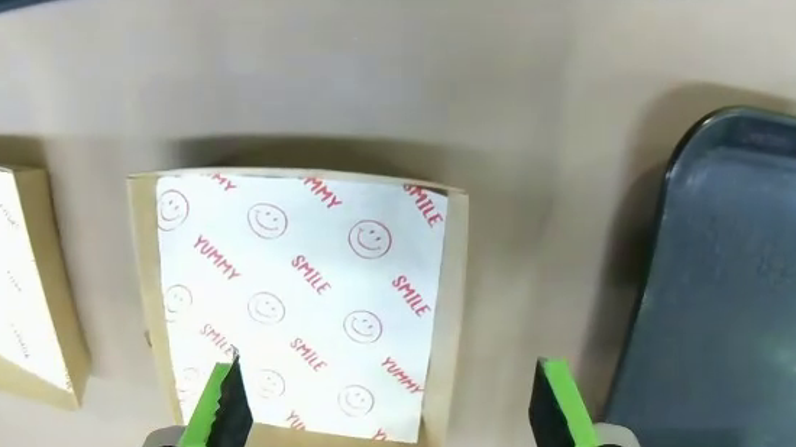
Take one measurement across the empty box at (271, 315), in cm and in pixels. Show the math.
Real size ≈ 14.0 cm
Edges: (144, 305), (460, 331)
Size in the image = √((460 − 144)² + (331 − 305)²) = 317 px
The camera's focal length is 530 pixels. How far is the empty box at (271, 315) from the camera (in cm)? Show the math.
Depth = focal length × real size / size in the image = 530 × 14.0 / 317 = 23.4 cm
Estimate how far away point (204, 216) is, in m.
0.218
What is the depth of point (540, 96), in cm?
19.1
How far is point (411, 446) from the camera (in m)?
0.243
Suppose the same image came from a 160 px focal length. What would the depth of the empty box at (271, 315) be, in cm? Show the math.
Depth = focal length × real size / size in the image = 160 × 14.0 / 317 = 7.1 cm
